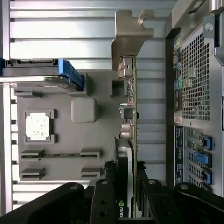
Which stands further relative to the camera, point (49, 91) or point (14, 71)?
point (49, 91)

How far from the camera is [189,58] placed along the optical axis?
10.62 inches

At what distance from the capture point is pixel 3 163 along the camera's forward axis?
36.3cm

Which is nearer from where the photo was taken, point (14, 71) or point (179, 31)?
point (14, 71)

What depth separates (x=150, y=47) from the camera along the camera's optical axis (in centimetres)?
35.6

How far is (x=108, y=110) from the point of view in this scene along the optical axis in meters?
0.354

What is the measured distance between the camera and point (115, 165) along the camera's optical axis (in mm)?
142

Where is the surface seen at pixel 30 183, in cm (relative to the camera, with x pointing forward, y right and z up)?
(36.3, -16.3, -14.4)

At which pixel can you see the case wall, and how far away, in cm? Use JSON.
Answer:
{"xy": [194, 93], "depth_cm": 25.6}

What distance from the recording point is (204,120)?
0.227 m

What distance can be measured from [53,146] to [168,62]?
0.885 ft

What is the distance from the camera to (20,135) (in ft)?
1.155

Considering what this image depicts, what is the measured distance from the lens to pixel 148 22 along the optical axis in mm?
356

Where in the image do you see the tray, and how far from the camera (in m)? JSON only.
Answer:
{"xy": [58, 140], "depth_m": 0.355}

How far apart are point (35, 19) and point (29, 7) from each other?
26 millimetres

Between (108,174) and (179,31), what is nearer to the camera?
(108,174)

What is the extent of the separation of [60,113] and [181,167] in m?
0.251

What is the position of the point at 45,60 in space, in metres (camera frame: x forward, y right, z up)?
(0.209, -0.076, 0.058)

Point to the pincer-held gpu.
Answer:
[129, 100]

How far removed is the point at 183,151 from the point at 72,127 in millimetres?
214
